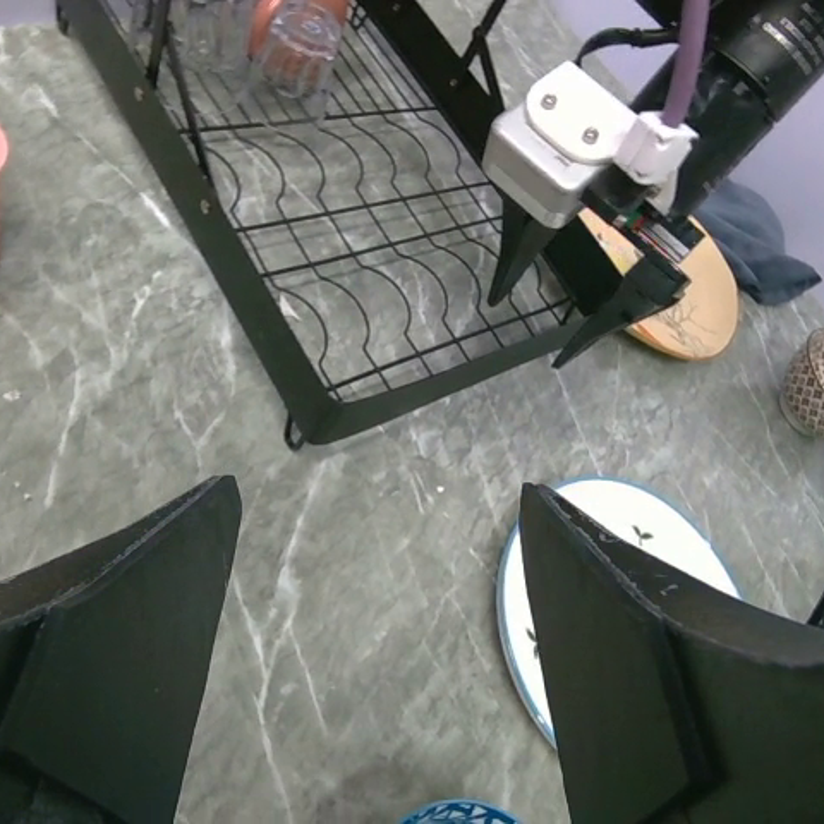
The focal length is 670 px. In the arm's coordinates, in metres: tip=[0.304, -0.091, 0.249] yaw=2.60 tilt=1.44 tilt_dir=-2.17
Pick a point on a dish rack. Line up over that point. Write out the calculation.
Dish rack: pixel (344, 230)
Going straight down, the gripper lands at: (217, 678)
Offset right in the picture ≈ 0.044 m
Offset up in the picture ≈ 0.329 m
Picture right, in the arm's axes = (cos(yaw), sin(yaw)) = (cos(2.60), sin(2.60)) = (-0.857, 0.516)
Picture up, in the arm's axes = (-sin(yaw), cos(yaw)) = (-0.516, -0.857)
Move = offset right × picture right + offset up × picture up = 0.044 × (-0.857, 0.516) + 0.329 × (-0.516, -0.857) = (-0.207, -0.259) m
New position = tip + move = (0.304, -0.091) + (-0.207, -0.259) = (0.097, -0.350) m
Distance to move = √((-0.207)² + (-0.259)²) = 0.332 m
Lined up before the move (within 0.02 m)? 0.332 ≥ 0.02, so no
